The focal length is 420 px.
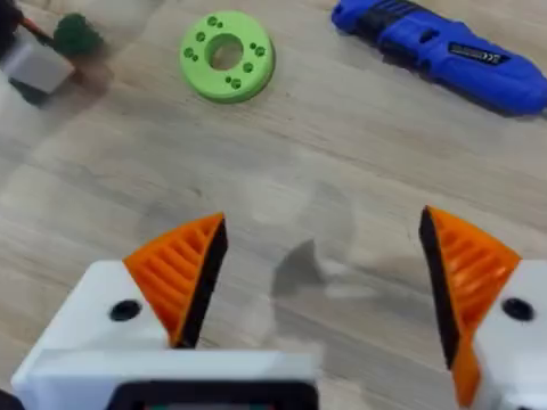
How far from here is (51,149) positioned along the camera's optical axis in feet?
1.454

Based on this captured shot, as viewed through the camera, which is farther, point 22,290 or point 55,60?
point 22,290

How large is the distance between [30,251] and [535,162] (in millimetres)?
491

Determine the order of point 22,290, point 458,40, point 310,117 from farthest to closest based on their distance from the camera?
point 22,290 > point 310,117 > point 458,40

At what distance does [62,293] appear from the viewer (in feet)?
1.393

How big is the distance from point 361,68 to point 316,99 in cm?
5.4

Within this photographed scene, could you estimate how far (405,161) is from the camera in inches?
15.02

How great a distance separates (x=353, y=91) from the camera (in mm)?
398

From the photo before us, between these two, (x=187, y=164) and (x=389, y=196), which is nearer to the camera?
(x=389, y=196)

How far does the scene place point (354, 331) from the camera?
1.219 ft

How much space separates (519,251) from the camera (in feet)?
1.165

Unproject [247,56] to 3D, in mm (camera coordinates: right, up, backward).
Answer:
(-24, 142, -399)

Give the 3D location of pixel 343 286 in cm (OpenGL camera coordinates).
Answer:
(6.4, -7.5, -37.8)

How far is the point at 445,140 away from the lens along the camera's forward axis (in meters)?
0.378

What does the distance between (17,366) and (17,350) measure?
0.049 feet

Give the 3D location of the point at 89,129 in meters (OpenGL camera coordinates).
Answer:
(-0.186, 0.077, -0.439)

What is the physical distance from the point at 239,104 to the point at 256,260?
154 millimetres

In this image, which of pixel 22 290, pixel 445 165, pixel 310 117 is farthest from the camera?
pixel 22 290

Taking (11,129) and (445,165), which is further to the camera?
(11,129)

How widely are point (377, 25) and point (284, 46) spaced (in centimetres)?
9.5

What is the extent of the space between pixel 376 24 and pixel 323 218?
0.605 feet

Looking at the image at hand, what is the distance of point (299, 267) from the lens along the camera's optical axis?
15.23 inches

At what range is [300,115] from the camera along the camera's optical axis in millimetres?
404
